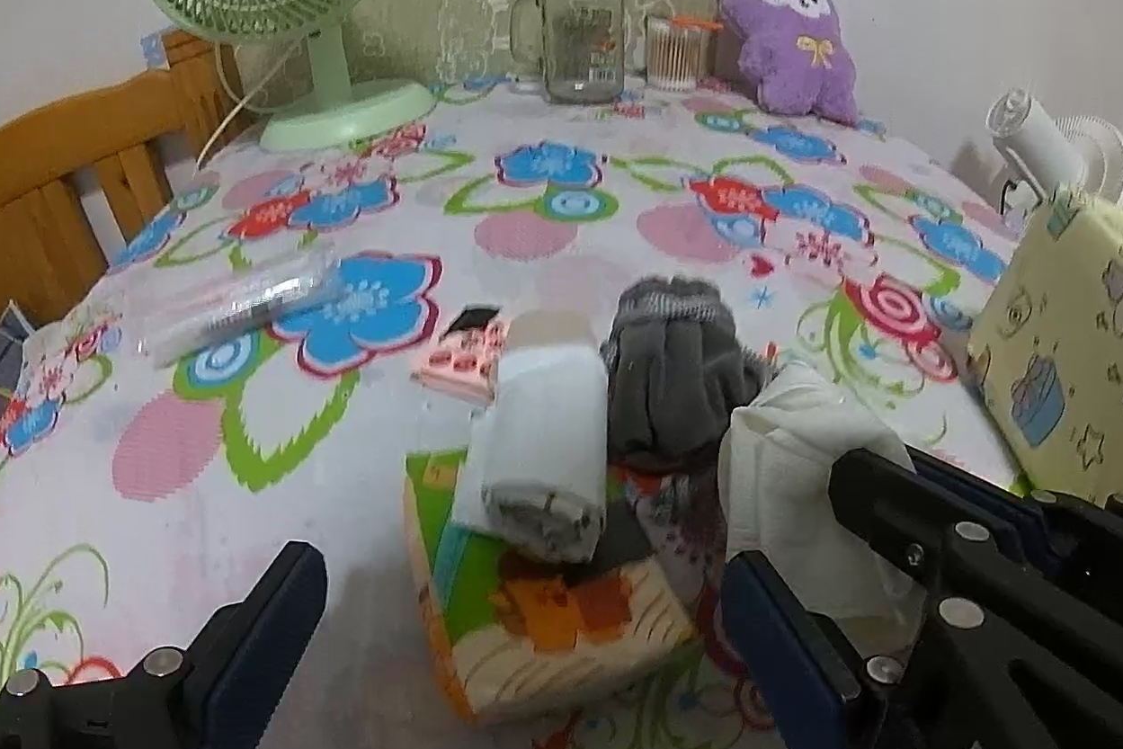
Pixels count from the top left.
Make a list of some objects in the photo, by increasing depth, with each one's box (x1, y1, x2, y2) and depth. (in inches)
1. tissue pack: [405, 449, 695, 723], 4.3 in
2. white cloth: [452, 343, 607, 564], 4.6 in
3. white cloth: [718, 363, 923, 655], 4.7 in
4. gray sock: [602, 277, 773, 472], 6.1 in
5. clear plastic package: [127, 243, 343, 365], 8.4 in
6. cotton swab container: [646, 15, 720, 92], 18.3 in

